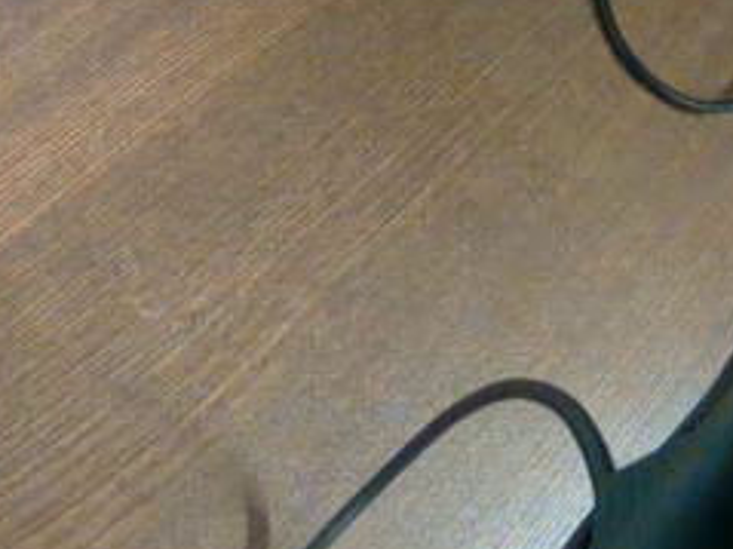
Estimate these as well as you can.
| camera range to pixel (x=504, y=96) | 475 mm |
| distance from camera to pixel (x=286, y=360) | 379 mm |
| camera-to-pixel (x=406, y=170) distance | 437 mm |
